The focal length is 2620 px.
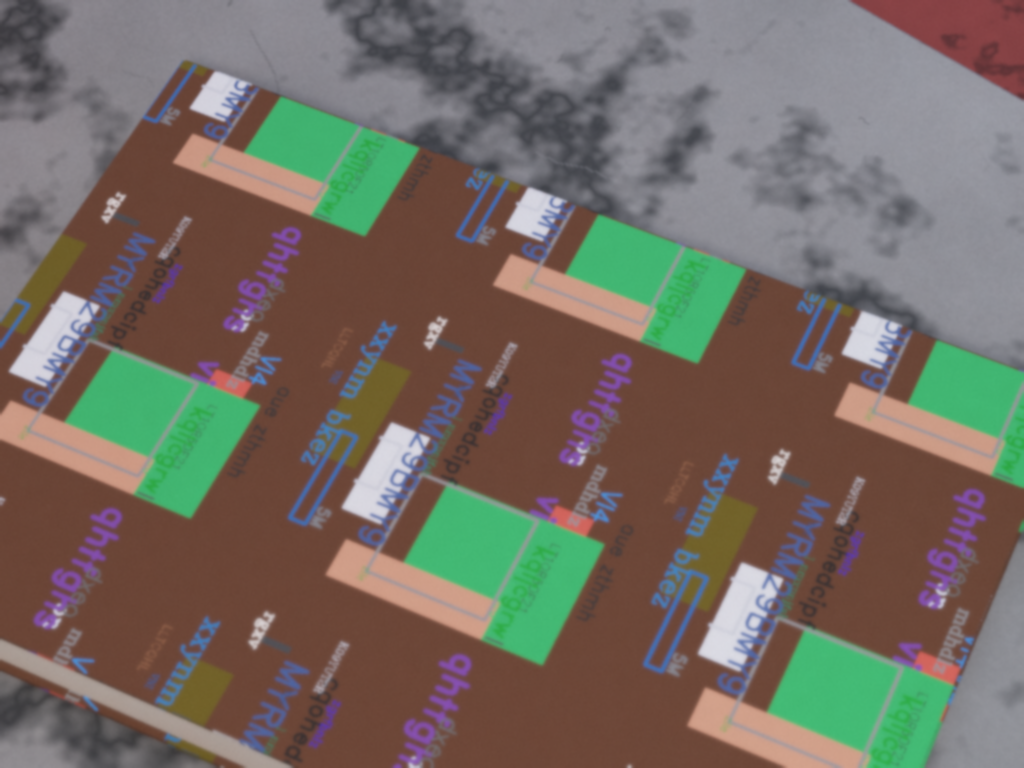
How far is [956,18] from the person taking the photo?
156.5 cm

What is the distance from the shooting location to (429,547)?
0.422 metres

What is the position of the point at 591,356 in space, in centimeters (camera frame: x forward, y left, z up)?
(44.3, -1.3, 0.5)

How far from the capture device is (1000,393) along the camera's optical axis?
43.9cm

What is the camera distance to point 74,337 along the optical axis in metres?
0.445

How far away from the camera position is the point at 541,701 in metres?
0.407

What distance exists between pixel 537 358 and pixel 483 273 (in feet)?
0.065

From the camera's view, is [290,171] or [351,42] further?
[351,42]

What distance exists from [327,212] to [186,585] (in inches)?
3.04

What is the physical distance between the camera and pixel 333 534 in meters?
0.424

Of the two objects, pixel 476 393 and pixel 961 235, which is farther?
pixel 961 235

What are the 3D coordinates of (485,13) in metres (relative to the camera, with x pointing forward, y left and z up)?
(0.504, 0.005, 0.071)

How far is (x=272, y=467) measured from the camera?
431mm

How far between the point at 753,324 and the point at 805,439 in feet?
0.080

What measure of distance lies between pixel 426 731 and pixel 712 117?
143mm

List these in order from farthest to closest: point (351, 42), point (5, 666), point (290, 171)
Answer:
1. point (351, 42)
2. point (290, 171)
3. point (5, 666)

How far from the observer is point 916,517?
0.426 meters

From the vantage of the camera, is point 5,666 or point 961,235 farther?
point 961,235

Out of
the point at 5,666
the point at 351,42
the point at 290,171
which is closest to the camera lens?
the point at 5,666

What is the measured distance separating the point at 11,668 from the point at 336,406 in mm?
68

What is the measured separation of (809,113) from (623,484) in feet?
0.322

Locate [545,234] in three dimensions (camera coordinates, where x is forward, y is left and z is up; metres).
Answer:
(0.457, -0.006, 0.026)

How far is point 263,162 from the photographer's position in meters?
0.466
